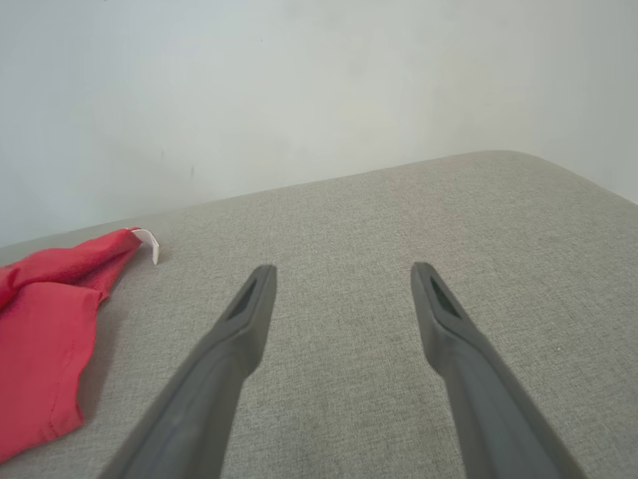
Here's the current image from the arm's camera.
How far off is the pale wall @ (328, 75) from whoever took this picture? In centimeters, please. 53.4 cm
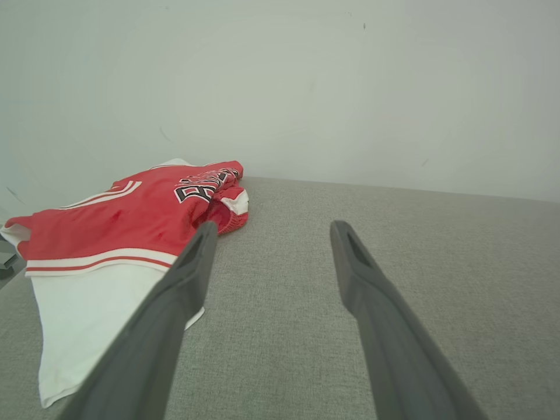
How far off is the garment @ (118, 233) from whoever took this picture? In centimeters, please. 29.8 cm
